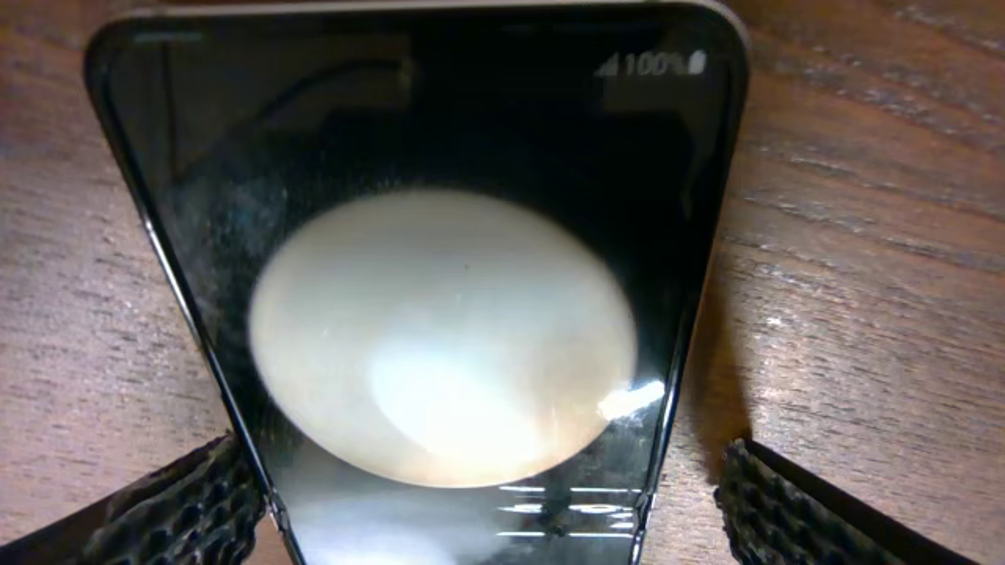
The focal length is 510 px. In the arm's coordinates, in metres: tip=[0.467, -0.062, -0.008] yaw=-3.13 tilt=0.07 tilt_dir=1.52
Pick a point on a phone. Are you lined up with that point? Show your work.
Phone: pixel (291, 110)
Spot straight below the gripper: (499, 463)
Gap right in the image ≈ -0.023 m
Gap up in the image ≈ 0.065 m
Image right, in the arm's axes = (cos(yaw), sin(yaw)) = (cos(-3.13), sin(-3.13)) = (-1.000, -0.012)
Image up, in the arm's axes = (-sin(yaw), cos(yaw)) = (0.012, -1.000)
Move = gap right × image right + gap up × image up = -0.023 × (-1.000, -0.012) + 0.065 × (0.012, -1.000) = (0.024, -0.065) m
Target = tip + move = (0.467, -0.062) + (0.024, -0.065) = (0.491, -0.127) m
Length of the move = √(0.024² + (-0.065)²) = 0.069 m
Lined up (within 0.02 m)? 0.069 ≥ 0.02, so no
